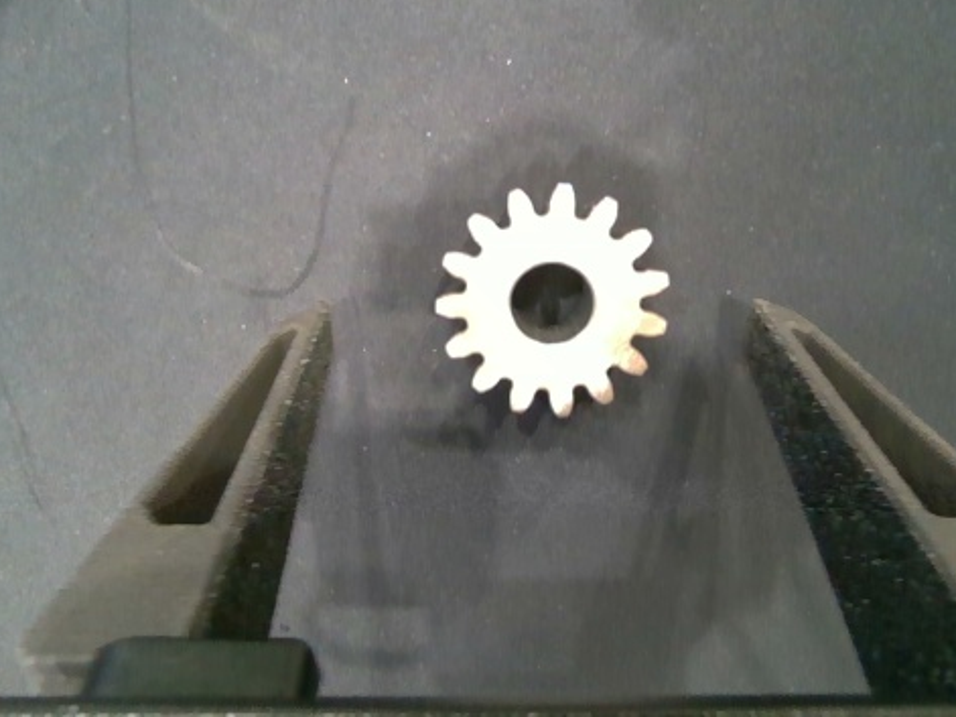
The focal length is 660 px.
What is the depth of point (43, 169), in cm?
14.4
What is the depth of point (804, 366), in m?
0.102
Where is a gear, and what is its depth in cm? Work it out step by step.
Position in the image: (553, 238)
Opposite edges: (479, 215), (611, 367)
Span in pixels = sqrt((611 - 479)^2 + (367 - 215)^2) = 201 px
True span: about 3.6 cm
Distance from the camera = focal length * true span / span in pixels = 660 * 3.6 / 201 = 11.8 cm
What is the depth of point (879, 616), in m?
0.081
